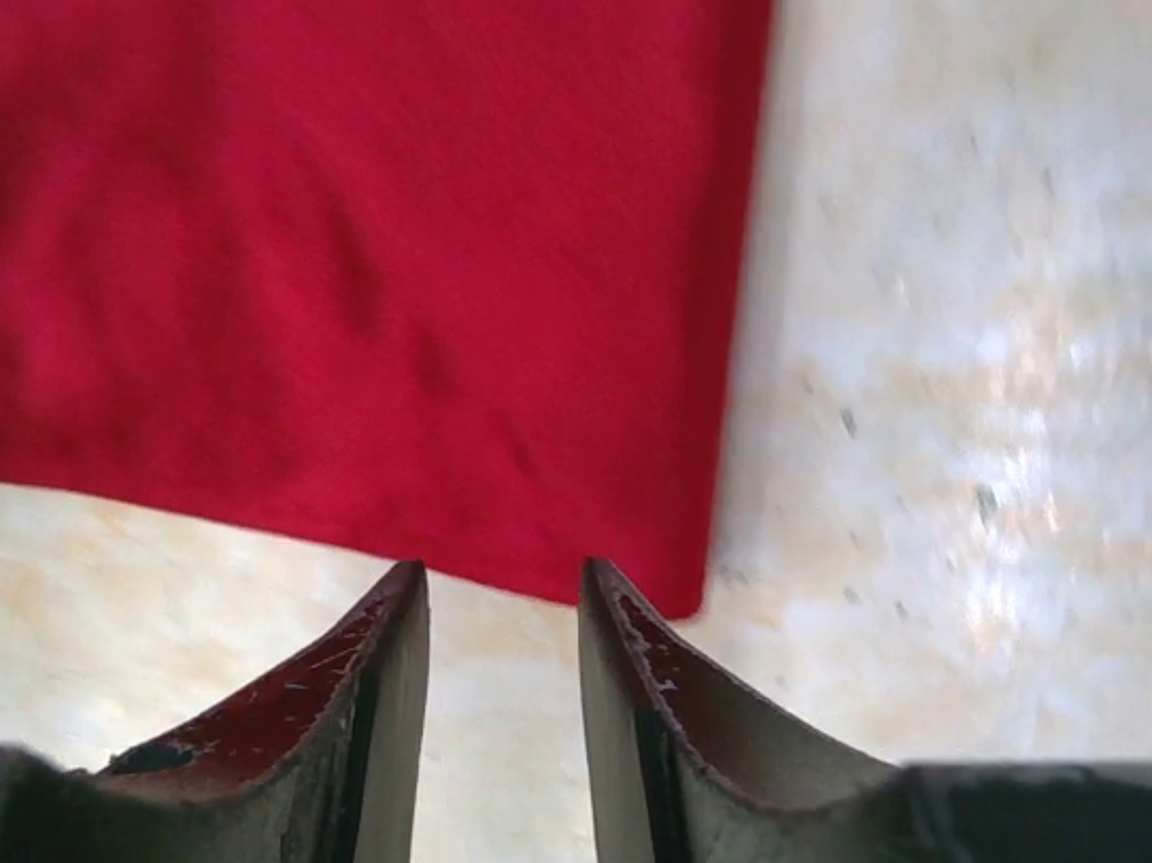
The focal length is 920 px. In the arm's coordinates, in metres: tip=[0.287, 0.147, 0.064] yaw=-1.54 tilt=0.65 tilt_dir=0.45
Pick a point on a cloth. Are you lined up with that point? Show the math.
Cloth: at (273, 198)
Where the gripper would land if lowered vertically: (581, 479)
Gap right in the image ~ -0.068 m
Gap up in the image ~ 0.057 m
Image right, in the arm's axes = (cos(yaw), sin(yaw)) = (cos(-1.54), sin(-1.54)) = (0.031, -1.000)
Image up, in the arm's axes = (-sin(yaw), cos(yaw)) = (1.000, 0.031)
Move = gap right * image right + gap up * image up = -0.068 * (0.031, -1.000) + 0.057 * (1.000, 0.031) = (0.055, 0.070) m
New position = tip + move = (0.287, 0.147) + (0.055, 0.070) = (0.342, 0.217) m
Distance to move = sqrt(0.055**2 + 0.070**2) = 0.089 m
Lined up (within 0.02 m)? 0.089 >= 0.02, so no
